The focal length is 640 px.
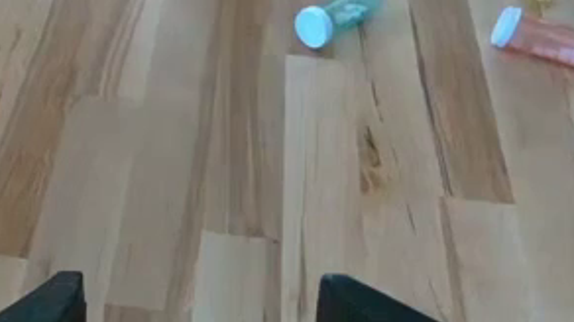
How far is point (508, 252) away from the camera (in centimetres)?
36.5

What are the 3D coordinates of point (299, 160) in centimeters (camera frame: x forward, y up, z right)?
(37.6, 0.0, 0.6)

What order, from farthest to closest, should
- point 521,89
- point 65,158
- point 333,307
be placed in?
point 521,89, point 65,158, point 333,307

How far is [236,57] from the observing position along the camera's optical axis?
41.7cm

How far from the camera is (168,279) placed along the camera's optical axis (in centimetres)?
31.4

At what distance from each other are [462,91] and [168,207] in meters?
0.207

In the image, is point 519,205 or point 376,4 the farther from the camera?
point 376,4

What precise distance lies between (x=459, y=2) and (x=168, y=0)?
20.6 cm

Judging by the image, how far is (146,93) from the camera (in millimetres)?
385

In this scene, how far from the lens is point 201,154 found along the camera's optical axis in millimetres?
365

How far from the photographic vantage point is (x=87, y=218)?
0.324 meters

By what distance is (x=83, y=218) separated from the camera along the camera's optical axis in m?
0.324

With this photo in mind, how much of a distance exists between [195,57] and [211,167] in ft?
0.288

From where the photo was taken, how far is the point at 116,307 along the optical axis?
29.9 centimetres

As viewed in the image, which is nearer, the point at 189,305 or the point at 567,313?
the point at 189,305

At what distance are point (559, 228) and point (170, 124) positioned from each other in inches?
8.76

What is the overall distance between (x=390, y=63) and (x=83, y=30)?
20.1 centimetres

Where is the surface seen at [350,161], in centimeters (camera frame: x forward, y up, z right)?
(38.2, -0.1, 3.4)

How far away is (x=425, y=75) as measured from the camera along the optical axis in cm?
43.7

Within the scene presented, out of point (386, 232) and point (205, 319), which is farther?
point (386, 232)

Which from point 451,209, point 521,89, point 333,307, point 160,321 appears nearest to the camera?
point 333,307

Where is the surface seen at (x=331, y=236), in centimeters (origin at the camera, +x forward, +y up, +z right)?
(34.9, -4.1, 2.2)

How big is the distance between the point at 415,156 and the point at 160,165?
0.490 ft
